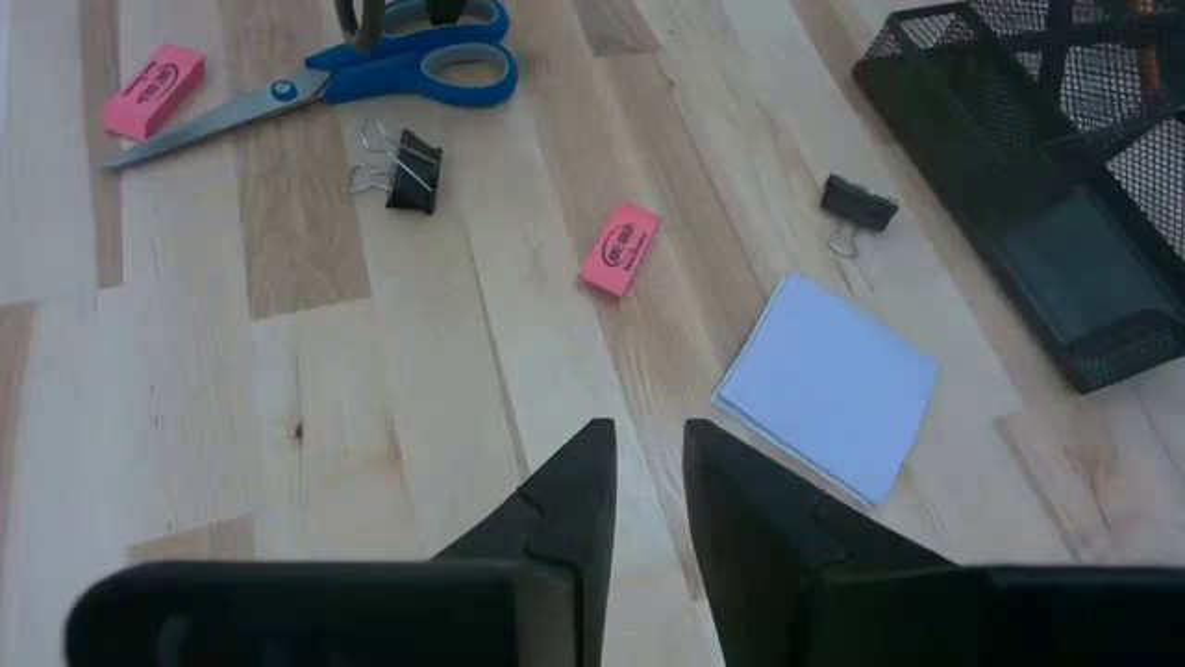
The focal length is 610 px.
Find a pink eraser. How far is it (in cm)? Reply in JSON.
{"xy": [137, 110], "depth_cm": 25.6}
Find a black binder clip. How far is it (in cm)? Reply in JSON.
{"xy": [410, 182], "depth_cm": 25.4}
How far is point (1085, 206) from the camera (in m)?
0.318
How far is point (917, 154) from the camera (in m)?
0.312
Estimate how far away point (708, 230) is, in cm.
28.0
